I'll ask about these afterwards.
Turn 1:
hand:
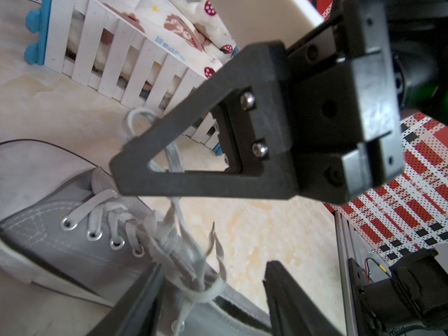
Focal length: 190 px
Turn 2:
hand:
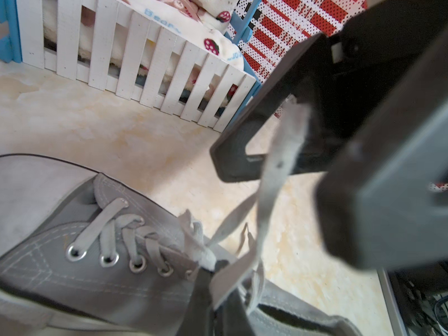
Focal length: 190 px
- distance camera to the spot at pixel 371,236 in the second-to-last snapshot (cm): 62.4
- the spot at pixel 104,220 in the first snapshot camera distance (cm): 12.8
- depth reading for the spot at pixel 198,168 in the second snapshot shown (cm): 24.9
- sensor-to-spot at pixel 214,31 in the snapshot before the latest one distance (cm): 42.0
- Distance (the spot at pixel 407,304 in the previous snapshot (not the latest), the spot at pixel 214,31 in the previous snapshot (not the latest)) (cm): 58.6
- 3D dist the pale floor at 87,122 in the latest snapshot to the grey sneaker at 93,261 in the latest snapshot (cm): 15.9
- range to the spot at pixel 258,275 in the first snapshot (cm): 25.3
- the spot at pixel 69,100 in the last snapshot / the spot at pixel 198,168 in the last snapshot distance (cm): 16.4
